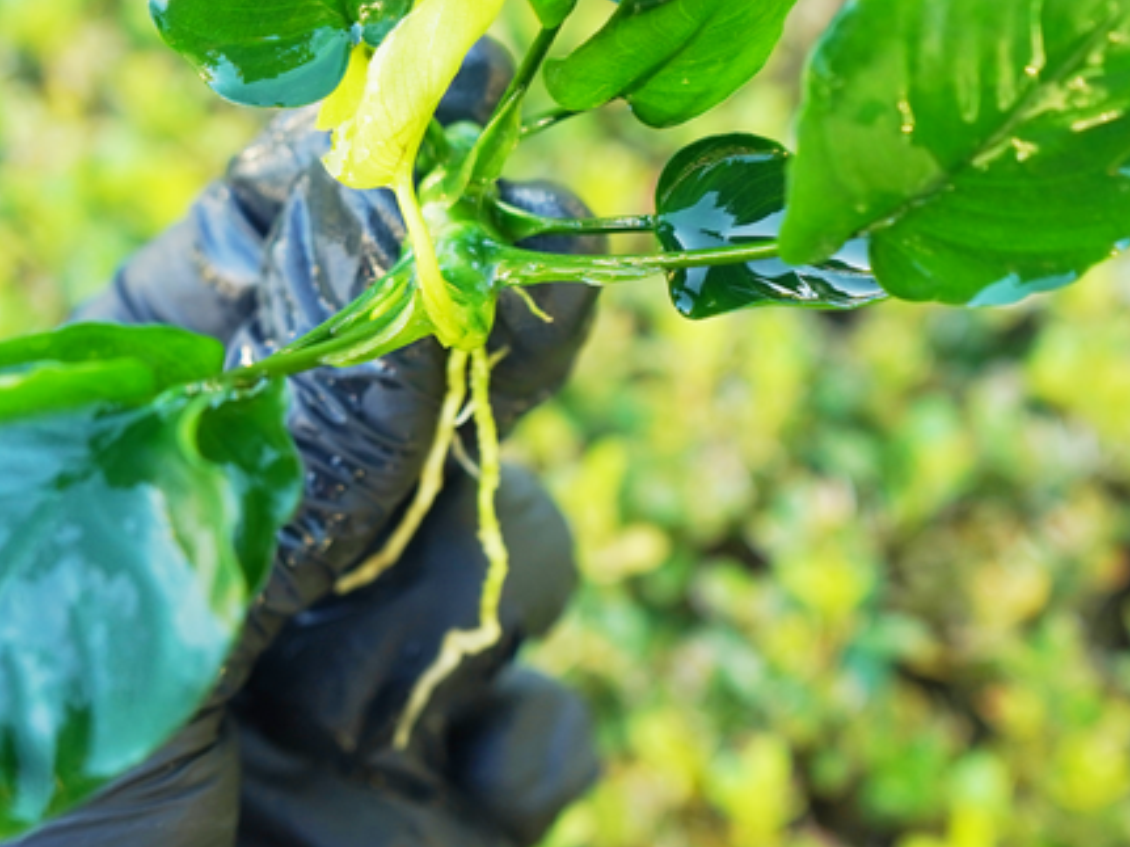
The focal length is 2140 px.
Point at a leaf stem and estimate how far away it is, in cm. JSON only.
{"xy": [620, 266], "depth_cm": 18.9}
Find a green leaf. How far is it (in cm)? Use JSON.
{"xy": [40, 572], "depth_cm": 16.7}
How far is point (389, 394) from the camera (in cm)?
24.4
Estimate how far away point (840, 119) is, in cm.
16.6
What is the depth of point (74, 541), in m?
0.17
